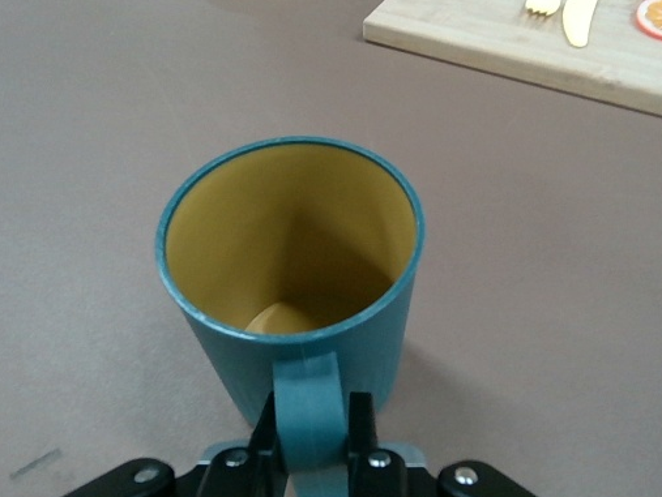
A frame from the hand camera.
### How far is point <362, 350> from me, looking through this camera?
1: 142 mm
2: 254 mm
1

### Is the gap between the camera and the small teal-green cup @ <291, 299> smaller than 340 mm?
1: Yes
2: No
1

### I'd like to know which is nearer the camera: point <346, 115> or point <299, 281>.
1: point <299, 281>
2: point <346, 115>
1

